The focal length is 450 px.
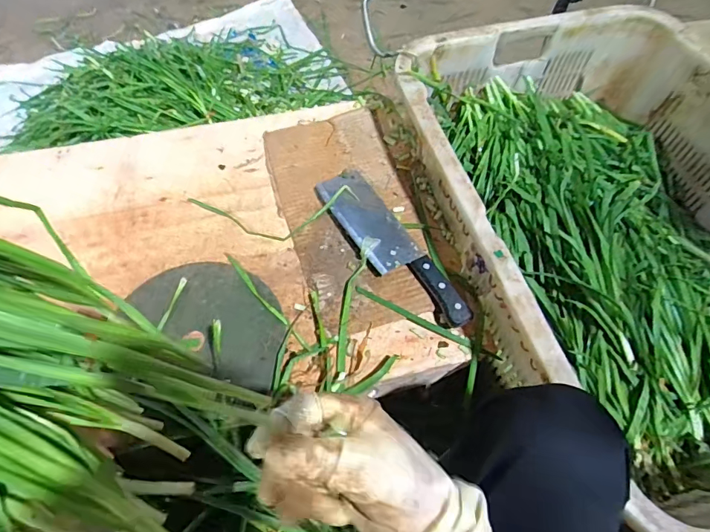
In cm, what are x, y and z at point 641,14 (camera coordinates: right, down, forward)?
(43.8, -38.5, 68.4)

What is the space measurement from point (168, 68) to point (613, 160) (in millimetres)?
811

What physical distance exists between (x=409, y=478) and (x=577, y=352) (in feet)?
1.239

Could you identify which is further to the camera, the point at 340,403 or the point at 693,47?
the point at 693,47

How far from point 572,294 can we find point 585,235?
84mm

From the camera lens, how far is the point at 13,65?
109.0cm

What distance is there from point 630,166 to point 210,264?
628 mm

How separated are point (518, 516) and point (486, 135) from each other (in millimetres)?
490

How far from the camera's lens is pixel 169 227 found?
1.971 ft

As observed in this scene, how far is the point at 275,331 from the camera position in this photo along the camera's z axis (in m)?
0.528

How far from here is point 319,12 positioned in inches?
47.72

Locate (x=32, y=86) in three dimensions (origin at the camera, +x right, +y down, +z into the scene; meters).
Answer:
(-0.736, -0.409, 1.019)

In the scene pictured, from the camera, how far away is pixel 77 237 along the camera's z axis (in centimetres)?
58.5

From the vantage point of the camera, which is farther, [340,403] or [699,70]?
[699,70]

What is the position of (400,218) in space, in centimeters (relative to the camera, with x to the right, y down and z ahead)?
(6.1, -6.5, 60.5)

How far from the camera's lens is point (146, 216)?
0.608 metres

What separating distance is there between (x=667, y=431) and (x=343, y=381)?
0.385m

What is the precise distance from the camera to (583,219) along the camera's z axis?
0.596 metres

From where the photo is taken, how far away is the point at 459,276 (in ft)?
1.914

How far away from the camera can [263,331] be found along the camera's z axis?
528mm

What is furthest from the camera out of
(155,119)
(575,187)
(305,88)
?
(305,88)

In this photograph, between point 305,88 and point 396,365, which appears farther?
point 305,88

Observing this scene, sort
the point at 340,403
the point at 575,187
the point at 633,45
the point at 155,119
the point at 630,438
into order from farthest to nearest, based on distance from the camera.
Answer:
1. the point at 155,119
2. the point at 633,45
3. the point at 575,187
4. the point at 630,438
5. the point at 340,403
